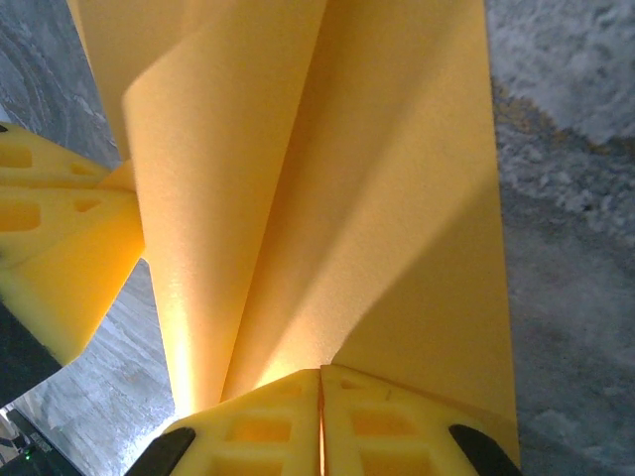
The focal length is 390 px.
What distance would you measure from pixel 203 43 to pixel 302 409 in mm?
73

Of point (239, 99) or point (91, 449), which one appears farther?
point (91, 449)

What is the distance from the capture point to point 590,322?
55mm

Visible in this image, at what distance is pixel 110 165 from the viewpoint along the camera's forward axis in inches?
4.70

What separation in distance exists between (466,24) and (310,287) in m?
0.056

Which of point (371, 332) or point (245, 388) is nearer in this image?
point (371, 332)

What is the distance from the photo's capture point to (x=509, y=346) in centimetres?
6.3

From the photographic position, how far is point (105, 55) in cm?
9.8

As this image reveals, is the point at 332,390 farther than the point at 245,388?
No

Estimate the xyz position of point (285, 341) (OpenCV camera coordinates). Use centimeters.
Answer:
(-0.8, 2.6, 9.6)

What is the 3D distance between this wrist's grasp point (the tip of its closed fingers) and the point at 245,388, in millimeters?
32

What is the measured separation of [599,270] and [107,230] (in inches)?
3.71

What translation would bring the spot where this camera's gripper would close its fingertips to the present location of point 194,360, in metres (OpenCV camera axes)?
(-0.037, 0.000, 0.018)

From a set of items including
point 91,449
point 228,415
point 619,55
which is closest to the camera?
point 619,55

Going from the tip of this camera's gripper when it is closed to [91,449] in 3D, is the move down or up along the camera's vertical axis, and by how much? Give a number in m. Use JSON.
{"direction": "down", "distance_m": 0.121}

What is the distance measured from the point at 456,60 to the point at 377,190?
23 millimetres

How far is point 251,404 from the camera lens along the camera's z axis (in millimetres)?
73

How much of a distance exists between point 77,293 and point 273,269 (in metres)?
0.043

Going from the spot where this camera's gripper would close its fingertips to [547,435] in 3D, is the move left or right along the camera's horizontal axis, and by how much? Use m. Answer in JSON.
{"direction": "right", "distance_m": 0.037}

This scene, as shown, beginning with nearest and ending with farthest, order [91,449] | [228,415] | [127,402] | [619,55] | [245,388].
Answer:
[619,55] → [228,415] → [245,388] → [127,402] → [91,449]

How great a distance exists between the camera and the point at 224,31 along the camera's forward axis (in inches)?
2.86

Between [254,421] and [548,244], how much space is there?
5.8 centimetres

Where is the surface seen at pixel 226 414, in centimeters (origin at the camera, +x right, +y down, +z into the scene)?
(-1.7, 3.1, 6.9)

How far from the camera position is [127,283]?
0.470 ft

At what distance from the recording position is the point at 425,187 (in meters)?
0.062

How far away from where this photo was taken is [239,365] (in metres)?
0.112

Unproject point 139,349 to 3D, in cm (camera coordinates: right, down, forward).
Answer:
(-7.4, 4.6, 16.0)
